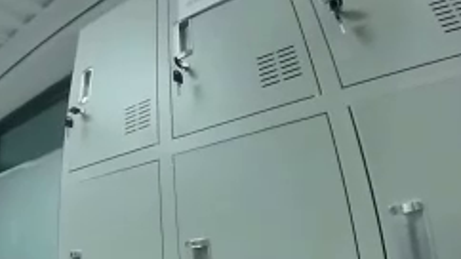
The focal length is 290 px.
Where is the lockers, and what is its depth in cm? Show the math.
Location: (290, 195)
Endpoints: (211, 241), (350, 213)
Size in pixels = sqrt((350 - 211)^2 + (241 - 213)^2) = 142 px
Actual size ≈ 19.7 cm
Depth = focal length * actual size / size in pixels = 290 * 19.7 / 142 = 40.2 cm
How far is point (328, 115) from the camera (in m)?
0.39
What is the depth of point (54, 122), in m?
2.17
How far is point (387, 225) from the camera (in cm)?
31.5
